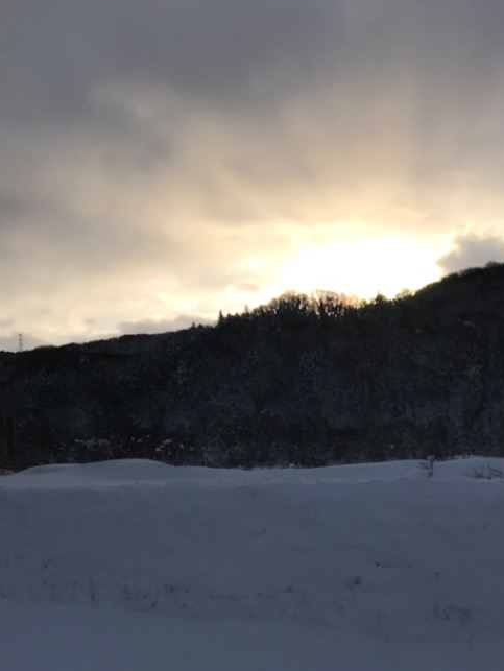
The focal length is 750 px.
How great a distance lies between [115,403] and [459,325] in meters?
29.7

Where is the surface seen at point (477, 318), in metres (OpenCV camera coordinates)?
(18.76, -1.36, 61.54)

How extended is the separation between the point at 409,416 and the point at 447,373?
5963 millimetres

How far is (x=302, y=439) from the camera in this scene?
44.7m

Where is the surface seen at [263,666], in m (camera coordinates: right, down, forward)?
(0.11, 3.09, 6.86)

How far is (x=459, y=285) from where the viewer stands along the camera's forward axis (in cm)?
6929

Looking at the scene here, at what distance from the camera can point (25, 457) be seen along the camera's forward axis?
42790 mm

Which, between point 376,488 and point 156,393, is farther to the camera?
point 156,393

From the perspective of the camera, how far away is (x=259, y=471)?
19.1 meters

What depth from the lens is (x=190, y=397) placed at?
62.3 m

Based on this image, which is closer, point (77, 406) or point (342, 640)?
point (342, 640)

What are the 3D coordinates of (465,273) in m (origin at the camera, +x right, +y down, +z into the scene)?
(20.66, -5.90, 71.65)

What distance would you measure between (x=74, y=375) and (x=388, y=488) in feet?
208

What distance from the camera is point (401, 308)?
68039 mm

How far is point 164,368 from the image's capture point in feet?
220

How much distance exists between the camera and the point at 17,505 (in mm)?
11106

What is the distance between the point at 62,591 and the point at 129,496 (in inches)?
56.9

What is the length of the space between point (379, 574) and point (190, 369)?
58506 mm

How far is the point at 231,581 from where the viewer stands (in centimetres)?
830

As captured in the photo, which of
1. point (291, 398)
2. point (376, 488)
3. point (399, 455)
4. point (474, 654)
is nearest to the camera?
point (474, 654)

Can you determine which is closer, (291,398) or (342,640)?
(342,640)

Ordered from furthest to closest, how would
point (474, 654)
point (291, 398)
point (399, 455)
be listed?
point (291, 398) > point (399, 455) > point (474, 654)

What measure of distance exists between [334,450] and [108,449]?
14.4 meters
